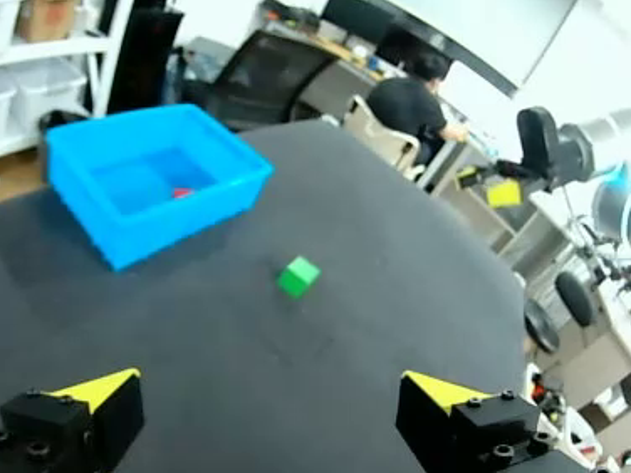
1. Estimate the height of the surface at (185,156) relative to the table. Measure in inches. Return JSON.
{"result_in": 0.0}
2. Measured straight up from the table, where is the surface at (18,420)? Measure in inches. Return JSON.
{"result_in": 7.5}
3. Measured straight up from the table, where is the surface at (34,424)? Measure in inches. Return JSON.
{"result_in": 7.6}
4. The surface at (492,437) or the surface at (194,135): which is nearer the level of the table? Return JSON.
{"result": "surface at (194,135)"}
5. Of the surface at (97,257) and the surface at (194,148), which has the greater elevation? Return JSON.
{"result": "surface at (194,148)"}
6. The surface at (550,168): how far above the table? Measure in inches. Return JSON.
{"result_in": 10.9}
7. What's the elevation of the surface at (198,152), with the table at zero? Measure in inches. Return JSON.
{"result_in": 0.8}
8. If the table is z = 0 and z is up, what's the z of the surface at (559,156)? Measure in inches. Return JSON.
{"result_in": 11.7}
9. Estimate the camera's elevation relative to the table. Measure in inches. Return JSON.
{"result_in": 10.9}
